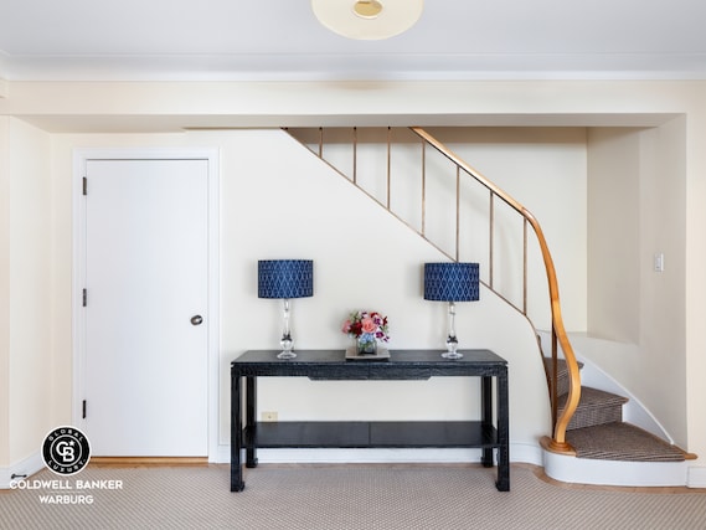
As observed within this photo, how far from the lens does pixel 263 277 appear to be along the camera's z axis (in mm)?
2824

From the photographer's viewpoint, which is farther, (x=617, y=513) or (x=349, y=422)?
(x=349, y=422)

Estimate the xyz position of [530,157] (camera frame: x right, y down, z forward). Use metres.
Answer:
(1.46, -0.89, 3.86)

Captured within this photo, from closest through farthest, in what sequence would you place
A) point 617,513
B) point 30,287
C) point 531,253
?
1. point 617,513
2. point 30,287
3. point 531,253

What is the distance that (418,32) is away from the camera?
235 cm

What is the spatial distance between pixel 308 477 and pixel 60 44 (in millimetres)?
2805

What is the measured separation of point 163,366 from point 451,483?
77.9 inches

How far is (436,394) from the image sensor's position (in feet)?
10.2

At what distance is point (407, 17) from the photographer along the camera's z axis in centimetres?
156

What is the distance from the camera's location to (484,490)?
2747mm

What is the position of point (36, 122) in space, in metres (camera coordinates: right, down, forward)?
(-1.96, -0.88, 3.01)

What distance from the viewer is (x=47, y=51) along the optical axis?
2632mm

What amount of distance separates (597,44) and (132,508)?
3.52 m

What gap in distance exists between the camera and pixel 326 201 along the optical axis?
3.14 metres

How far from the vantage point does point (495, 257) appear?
3.85 meters

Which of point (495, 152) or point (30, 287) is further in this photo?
point (495, 152)

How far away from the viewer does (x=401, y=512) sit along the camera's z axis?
253cm

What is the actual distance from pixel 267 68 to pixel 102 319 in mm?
1941

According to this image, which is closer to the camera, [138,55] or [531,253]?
[138,55]

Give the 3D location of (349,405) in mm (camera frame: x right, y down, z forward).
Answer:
(-23, 922, 3129)

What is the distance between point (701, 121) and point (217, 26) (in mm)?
2776

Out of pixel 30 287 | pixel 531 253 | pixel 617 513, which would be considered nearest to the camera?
pixel 617 513

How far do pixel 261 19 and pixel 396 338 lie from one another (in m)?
2.00
